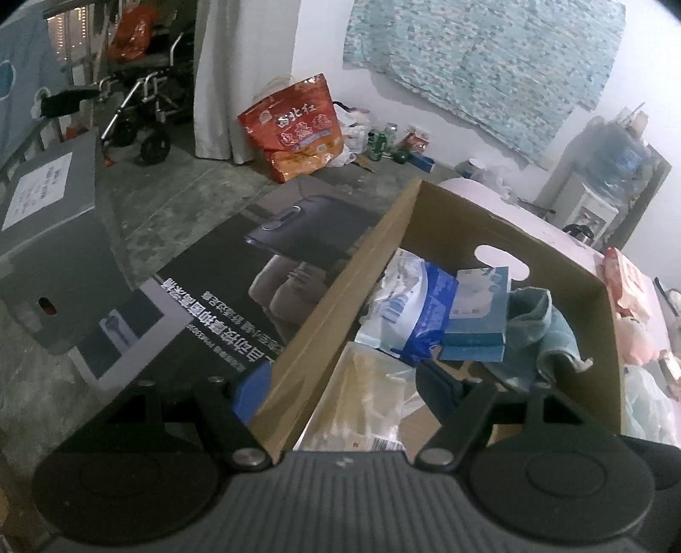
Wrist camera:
Given the surface at (183,77) and the surface at (571,307), return the one farther from the camera. Answer: the surface at (183,77)
Given the surface at (373,512) and the surface at (230,85), return the one farther from the camera. Answer: the surface at (230,85)
Given the surface at (473,90) and the surface at (76,363), return the one farther from the camera. Answer: the surface at (473,90)
Does the surface at (606,303) lie beyond 55 cm of the camera? (Y/N) Answer: N
